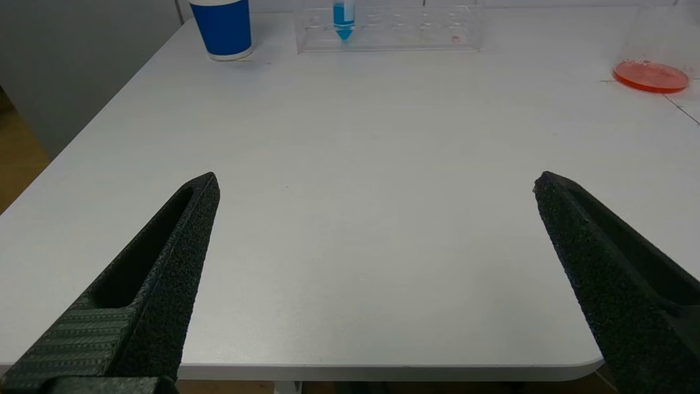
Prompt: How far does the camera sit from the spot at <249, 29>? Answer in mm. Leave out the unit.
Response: 517

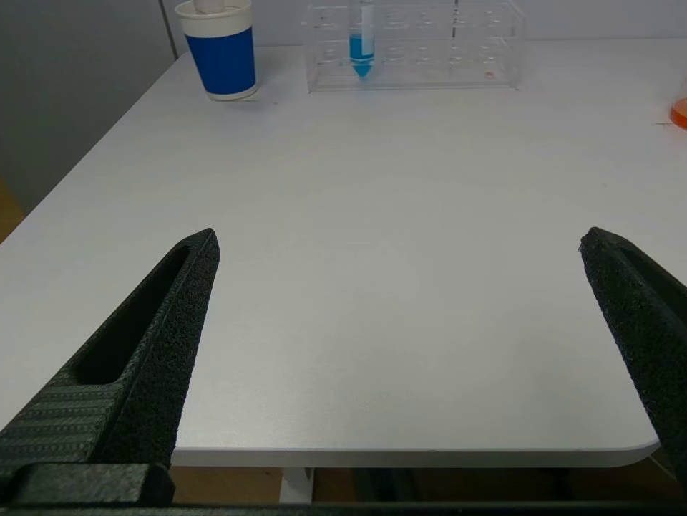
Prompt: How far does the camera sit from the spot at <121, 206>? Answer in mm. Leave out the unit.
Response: 379

